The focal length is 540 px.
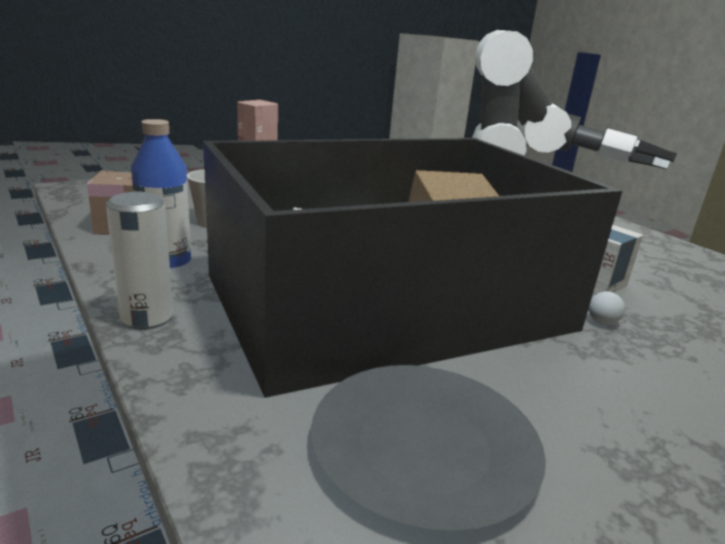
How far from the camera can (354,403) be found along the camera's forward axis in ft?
1.54

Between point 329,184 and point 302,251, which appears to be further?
point 329,184

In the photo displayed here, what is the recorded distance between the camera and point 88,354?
154.4 centimetres

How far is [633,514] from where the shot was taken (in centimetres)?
39.5

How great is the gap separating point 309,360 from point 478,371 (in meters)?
0.18

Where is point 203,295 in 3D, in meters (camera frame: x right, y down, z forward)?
(-0.188, 0.027, 0.644)

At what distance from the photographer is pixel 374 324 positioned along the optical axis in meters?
0.50

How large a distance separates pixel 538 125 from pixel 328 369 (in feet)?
2.84

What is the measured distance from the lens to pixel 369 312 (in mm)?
491

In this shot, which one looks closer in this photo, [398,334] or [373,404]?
[373,404]

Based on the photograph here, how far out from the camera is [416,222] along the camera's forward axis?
472 mm

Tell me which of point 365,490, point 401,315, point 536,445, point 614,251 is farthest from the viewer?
point 614,251

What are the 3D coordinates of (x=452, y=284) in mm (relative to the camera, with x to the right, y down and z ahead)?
(86, 12, 520)

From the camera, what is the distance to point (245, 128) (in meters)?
0.82

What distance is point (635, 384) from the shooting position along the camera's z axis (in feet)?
1.79

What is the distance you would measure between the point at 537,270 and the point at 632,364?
14.7cm

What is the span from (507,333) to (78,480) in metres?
1.01
